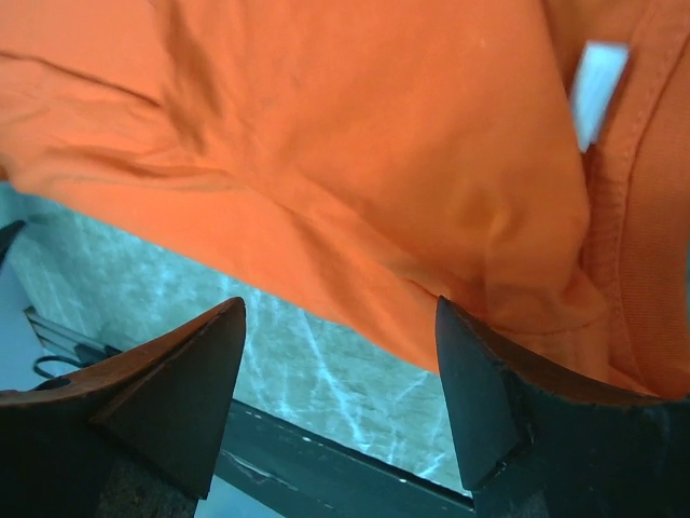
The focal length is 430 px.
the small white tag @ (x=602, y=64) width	1.0 cm
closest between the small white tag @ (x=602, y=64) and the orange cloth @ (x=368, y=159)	the small white tag
